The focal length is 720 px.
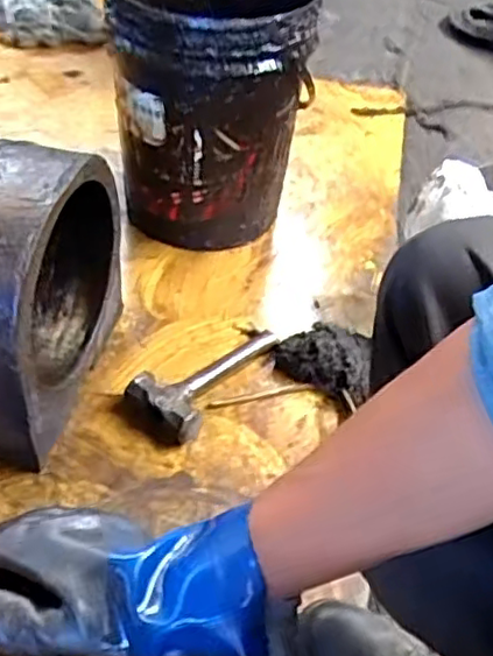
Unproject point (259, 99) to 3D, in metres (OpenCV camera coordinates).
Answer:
(0.017, -0.308, 0.960)

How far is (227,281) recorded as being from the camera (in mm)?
1098

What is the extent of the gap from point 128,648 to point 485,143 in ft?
4.189

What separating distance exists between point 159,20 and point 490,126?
0.881 metres

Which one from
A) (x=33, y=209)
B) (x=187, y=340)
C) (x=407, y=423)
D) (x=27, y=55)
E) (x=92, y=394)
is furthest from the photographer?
(x=27, y=55)

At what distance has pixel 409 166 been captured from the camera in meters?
1.365

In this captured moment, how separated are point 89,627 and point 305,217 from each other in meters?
0.908

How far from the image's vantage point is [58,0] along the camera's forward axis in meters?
1.643

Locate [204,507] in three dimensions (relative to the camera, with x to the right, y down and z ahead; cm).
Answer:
(-4.8, 20.3, 82.5)

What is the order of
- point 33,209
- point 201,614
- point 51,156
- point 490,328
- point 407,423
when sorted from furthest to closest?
point 51,156
point 33,209
point 201,614
point 407,423
point 490,328

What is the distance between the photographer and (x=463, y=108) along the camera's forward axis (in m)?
1.558

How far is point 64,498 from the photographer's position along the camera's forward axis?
0.811 metres

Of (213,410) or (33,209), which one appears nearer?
(33,209)

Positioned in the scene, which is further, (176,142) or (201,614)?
(176,142)

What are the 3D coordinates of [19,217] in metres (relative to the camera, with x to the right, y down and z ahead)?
(-0.219, -0.107, 0.682)

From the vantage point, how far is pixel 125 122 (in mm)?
1038

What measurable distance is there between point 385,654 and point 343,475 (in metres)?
0.364

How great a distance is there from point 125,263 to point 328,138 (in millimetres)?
555

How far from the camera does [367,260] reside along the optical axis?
3.748 feet

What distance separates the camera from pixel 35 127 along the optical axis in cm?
136.4

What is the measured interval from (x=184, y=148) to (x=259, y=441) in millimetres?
421

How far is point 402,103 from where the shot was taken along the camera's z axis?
1.532 m

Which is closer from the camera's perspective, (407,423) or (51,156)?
(407,423)
